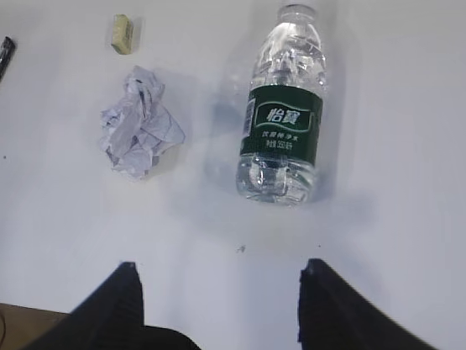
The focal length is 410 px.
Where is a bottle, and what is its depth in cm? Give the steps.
Location: (276, 172)
Edge pixels: (249, 95), (321, 106)
Span in pixels = sqrt((321 - 249)^2 + (106 - 95)^2) = 73 px
Real span ≈ 5.7 cm
Distance from the camera = focal length * real span / span in pixels = 410 * 5.7 / 73 = 32.0 cm
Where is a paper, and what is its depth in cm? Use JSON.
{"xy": [140, 128], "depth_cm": 35.7}
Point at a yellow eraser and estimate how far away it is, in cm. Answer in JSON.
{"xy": [122, 31], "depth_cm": 40.6}
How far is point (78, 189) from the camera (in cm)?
41.1
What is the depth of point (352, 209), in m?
0.34
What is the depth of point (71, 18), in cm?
45.5
